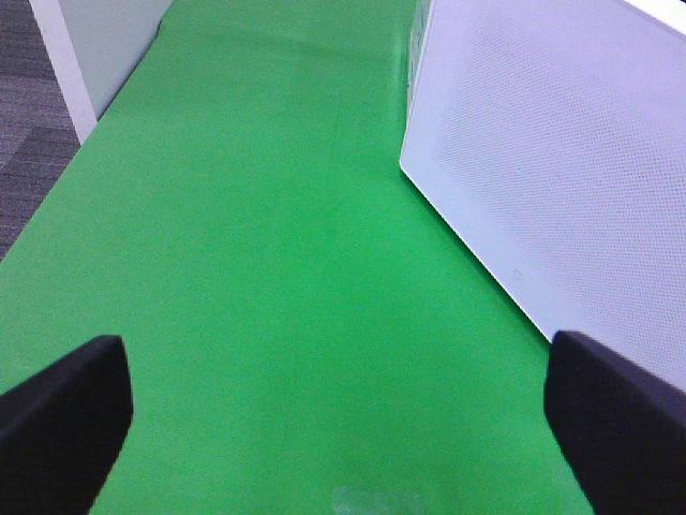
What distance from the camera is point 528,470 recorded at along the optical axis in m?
0.36

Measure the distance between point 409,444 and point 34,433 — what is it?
320mm

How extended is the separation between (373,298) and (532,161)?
166 millimetres

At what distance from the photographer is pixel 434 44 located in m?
0.42

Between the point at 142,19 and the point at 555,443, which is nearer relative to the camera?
the point at 555,443

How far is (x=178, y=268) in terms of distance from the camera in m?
0.46

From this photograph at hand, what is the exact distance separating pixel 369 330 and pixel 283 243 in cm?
11.7

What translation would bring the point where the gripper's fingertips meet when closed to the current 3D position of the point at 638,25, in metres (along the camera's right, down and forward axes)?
(0.152, -0.139, 0.153)

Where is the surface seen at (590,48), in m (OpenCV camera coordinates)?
(0.141, -0.105, 0.302)

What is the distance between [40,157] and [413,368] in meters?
1.58

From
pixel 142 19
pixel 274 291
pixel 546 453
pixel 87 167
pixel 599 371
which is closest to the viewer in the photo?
pixel 599 371

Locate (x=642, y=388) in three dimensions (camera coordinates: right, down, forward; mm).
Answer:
(52, 27, 92)

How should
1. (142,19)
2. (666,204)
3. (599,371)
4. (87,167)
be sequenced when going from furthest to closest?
(142,19) → (87,167) → (666,204) → (599,371)

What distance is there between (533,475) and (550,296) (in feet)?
0.41

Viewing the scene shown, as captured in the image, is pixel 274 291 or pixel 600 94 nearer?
pixel 600 94

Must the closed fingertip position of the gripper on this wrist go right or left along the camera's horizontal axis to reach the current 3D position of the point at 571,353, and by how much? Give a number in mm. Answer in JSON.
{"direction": "right", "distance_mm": 48}

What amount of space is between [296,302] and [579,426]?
0.34 metres

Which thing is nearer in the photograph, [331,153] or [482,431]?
[482,431]

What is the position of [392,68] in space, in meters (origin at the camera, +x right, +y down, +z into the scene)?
(0.066, -0.210, 0.671)

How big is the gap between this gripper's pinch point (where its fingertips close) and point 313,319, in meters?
0.31

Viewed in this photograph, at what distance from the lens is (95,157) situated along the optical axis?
1.794 feet

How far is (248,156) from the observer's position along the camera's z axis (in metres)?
0.56

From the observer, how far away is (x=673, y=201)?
288mm

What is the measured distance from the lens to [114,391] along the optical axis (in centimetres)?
11.1

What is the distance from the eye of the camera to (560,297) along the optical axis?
1.287 feet

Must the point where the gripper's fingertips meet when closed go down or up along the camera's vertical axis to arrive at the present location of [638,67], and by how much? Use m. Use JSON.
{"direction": "up", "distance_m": 0.119}

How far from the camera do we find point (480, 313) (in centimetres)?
43.8
